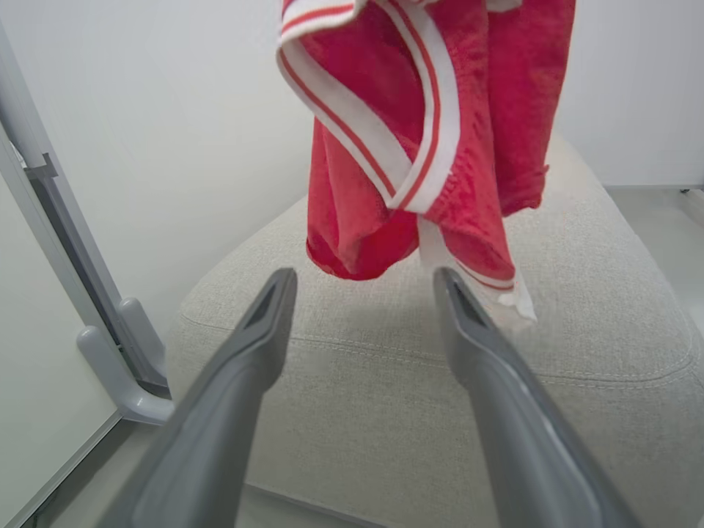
How far back from the lens is the spot at pixel (x=676, y=164)? I need it in inches. Roughly is fine. Just the number.
45
What's the camera depth reading for the spot at pixel (x=160, y=136)? I need it in inches. Roughly is fine. Just the number.
27
the spot at pixel (x=86, y=147) vs the spot at pixel (x=419, y=342), which is further away
spot at pixel (x=86, y=147)
Distance of the spot at pixel (x=67, y=167) from the lens? I need it in inches. Roughly is fine. Just the number.
21
the camera and the spot at pixel (x=85, y=380) more than 13 inches apart? Write 1 for yes and 0 for no.
1
Depth to the spot at pixel (x=264, y=257), please. I need it in inches. Roughly is fine. Just the number.
18
Between the spot at pixel (x=67, y=167) and the spot at pixel (x=419, y=342), what's the distance? I need it in inches. Roughly is fine. Just the number.
23
